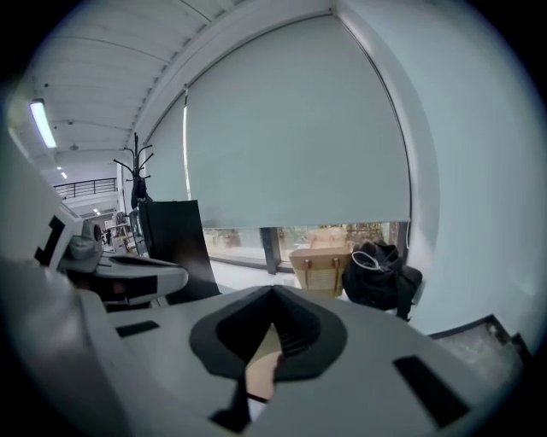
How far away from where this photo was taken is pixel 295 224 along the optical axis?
73.5cm

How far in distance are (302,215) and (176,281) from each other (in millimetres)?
650

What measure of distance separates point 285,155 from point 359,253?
0.626m

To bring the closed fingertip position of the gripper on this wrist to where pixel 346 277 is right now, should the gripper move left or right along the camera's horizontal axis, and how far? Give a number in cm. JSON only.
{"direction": "right", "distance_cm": 31.7}

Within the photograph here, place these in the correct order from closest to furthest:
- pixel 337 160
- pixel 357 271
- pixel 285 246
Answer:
pixel 357 271, pixel 337 160, pixel 285 246

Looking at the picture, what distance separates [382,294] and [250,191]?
0.883 metres

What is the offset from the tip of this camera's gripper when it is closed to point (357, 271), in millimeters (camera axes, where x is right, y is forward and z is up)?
(334, 332, -157)

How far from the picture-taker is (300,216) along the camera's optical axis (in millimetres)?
715

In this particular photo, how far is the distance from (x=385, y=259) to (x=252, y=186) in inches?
33.14

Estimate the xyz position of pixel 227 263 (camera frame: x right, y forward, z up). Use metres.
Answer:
(-0.455, 1.163, -0.429)

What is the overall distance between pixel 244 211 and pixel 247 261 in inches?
18.64

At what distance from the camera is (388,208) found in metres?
0.521

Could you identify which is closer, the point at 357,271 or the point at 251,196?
the point at 357,271

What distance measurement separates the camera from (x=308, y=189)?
670mm

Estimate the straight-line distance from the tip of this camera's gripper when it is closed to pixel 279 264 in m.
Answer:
0.910

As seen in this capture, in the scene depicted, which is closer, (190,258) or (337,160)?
(337,160)

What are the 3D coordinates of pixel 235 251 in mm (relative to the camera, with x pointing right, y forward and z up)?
(-430, 1343, -354)

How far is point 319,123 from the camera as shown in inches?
22.70

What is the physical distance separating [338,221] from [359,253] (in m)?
0.200

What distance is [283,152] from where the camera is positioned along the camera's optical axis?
685mm

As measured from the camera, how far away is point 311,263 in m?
0.617

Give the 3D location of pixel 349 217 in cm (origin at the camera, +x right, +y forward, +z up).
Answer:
(38.5, 60.8, 0.8)

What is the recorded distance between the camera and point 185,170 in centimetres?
107.7

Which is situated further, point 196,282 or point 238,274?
point 238,274

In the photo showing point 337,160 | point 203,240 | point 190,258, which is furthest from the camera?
point 203,240

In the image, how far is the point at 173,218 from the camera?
640 mm

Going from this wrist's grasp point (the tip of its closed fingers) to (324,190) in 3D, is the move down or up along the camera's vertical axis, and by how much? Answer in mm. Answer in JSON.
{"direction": "up", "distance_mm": 200}
